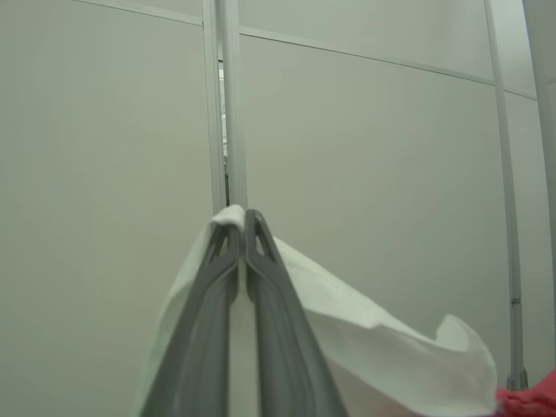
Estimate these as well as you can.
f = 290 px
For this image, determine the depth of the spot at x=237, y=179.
23.2 inches.
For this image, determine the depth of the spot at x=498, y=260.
38.6 inches.
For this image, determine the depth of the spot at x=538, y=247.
41.3 inches.
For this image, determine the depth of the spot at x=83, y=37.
17.9 inches.
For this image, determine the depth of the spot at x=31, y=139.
16.4 inches.
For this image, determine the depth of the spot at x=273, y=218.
24.5 inches.
